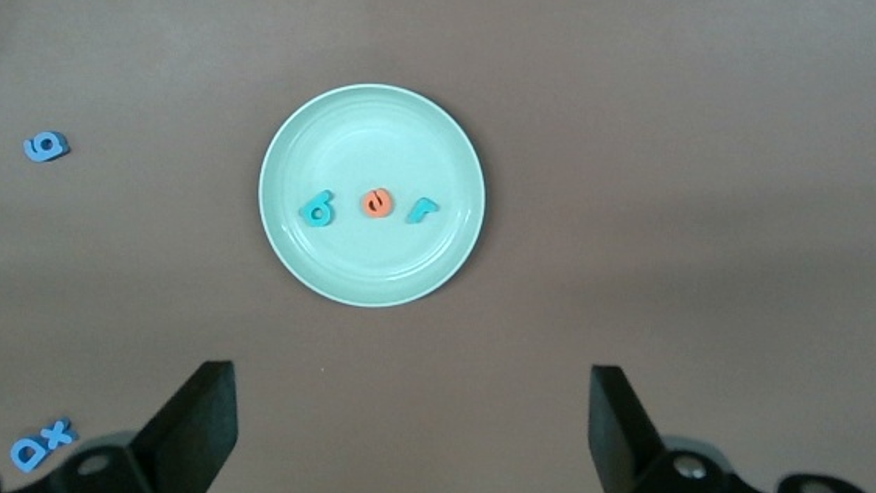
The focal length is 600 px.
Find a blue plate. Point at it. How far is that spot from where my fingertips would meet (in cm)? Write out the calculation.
Where the fingertips would meet: at (418, 378), depth ≈ 16.4 cm
Blue plate: at (358, 140), depth ≈ 54.6 cm
Ahead = object depth − fingertip depth = 54.6 − 16.4 = 38.2 cm
Right of the fingertips ≈ -7.9 cm
Down from the fingertips ≈ -7.7 cm
Distance = √(ahead² + right² + down²) = √(38.2² + (-7.9)² + (-7.7)²) = 39.8 cm
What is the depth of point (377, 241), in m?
0.556
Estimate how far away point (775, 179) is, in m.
0.551
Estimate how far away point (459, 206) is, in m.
0.548
